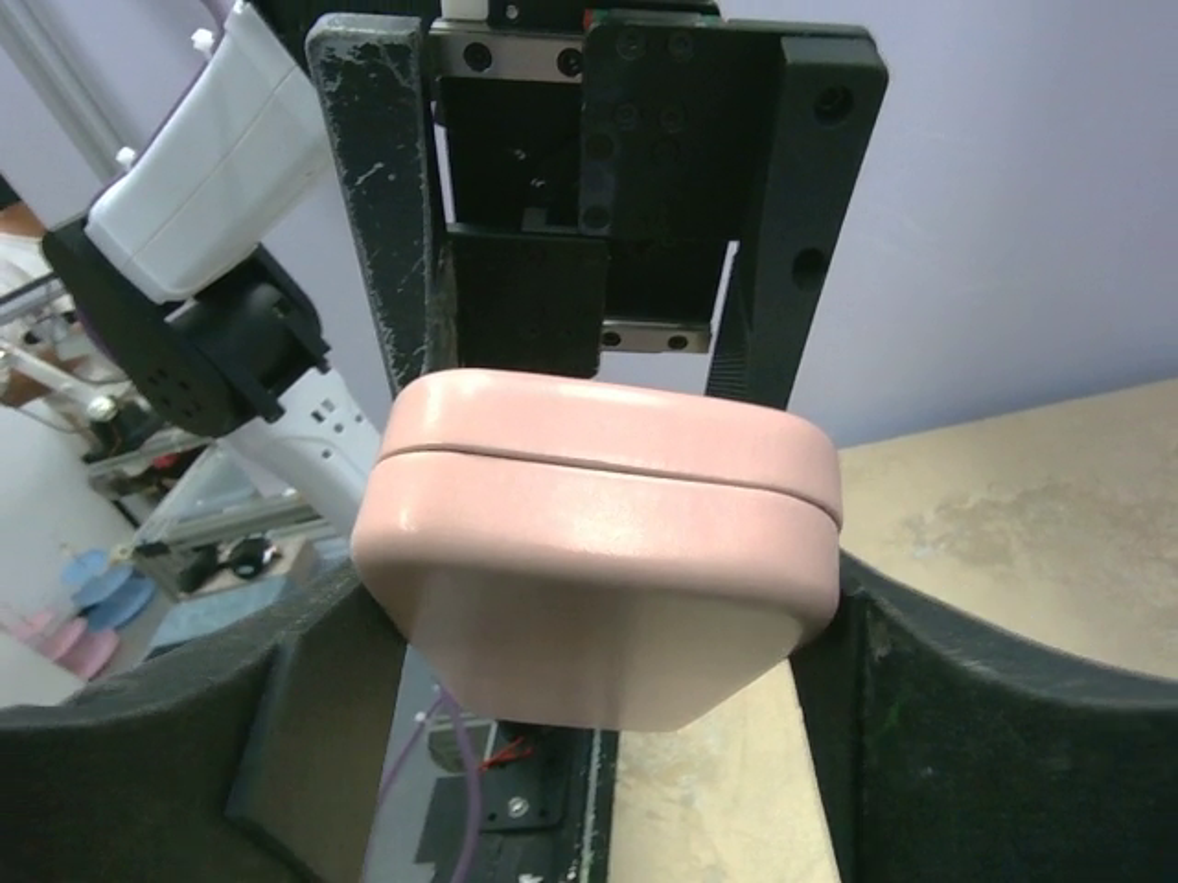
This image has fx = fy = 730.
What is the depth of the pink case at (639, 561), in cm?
9.8
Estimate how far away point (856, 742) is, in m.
0.102
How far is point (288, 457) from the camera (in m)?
0.423
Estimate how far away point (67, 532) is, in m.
2.496
